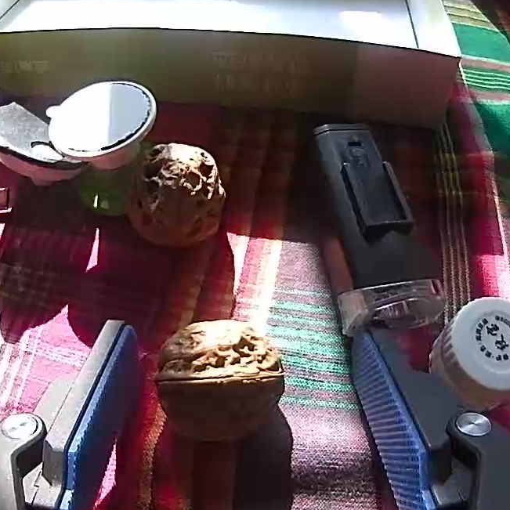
### Does the walnut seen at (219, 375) have a width larger than 3 inches? Return a boolean.
False

### Seen in the photo, is the walnut positioned left or right of the white cap seen at (485, 354)?
Left.

